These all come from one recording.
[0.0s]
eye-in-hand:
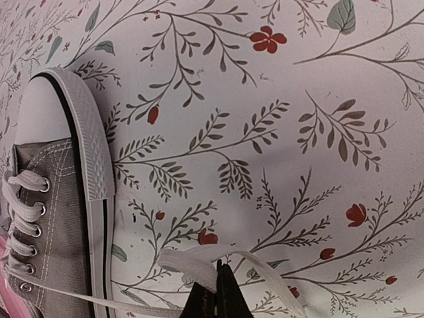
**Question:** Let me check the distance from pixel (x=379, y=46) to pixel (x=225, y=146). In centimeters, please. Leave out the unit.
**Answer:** 10.5

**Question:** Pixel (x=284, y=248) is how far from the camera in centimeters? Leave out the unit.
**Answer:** 10.7

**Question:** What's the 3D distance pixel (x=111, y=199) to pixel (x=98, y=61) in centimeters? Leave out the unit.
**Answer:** 10.5

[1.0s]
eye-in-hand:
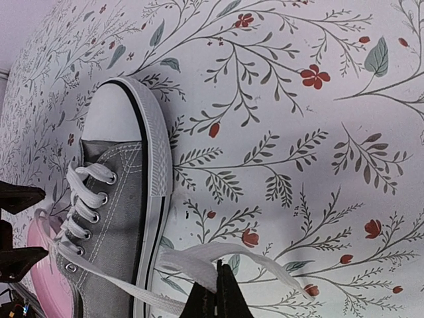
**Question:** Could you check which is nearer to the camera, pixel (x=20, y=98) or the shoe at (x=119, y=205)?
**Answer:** shoe at (x=119, y=205)

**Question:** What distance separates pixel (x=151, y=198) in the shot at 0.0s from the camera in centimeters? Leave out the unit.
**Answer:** 13.2

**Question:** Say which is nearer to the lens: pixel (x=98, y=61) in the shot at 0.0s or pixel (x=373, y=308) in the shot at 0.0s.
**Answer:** pixel (x=373, y=308) in the shot at 0.0s

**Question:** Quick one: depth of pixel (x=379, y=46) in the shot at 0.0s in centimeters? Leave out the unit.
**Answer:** 9.0

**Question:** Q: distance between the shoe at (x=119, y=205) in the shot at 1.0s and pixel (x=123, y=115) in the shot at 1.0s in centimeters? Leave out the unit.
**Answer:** 6.3

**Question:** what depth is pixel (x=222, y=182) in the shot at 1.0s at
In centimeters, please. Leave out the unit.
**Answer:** 15.5

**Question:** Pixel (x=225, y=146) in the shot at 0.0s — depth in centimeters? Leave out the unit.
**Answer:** 11.7

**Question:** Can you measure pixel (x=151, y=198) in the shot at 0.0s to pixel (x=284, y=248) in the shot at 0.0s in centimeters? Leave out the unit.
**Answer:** 8.2

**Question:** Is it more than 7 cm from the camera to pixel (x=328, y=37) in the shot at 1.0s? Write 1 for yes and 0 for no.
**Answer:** 1

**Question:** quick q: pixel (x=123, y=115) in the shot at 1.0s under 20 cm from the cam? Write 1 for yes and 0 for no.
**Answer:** 1

